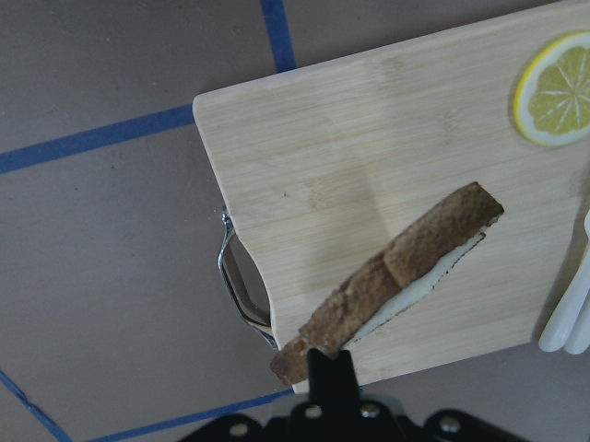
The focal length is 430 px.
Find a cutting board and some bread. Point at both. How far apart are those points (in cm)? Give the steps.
Cutting board: at (333, 152), depth ≈ 22.0 cm
Bread: at (382, 287), depth ≈ 14.3 cm
Offset in the image plane ≈ 5.8 cm
Depth offset = 22.0 - 14.3 = 7.7 cm
Distance = √(offset in the image plane² + depth offset²) = √(5.8² + 7.7²) = 9.6 cm
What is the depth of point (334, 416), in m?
0.112
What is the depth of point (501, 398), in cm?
38.6
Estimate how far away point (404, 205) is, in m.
0.243
